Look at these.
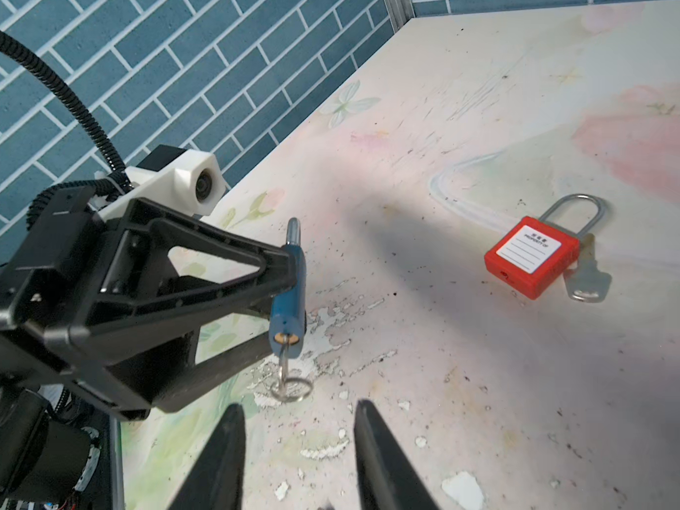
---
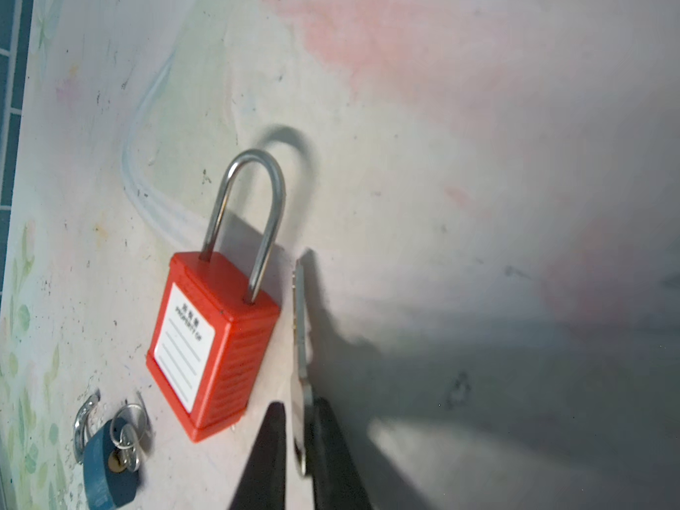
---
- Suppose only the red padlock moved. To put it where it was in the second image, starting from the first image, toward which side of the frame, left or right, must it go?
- left
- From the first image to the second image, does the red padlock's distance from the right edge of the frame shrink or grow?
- grow
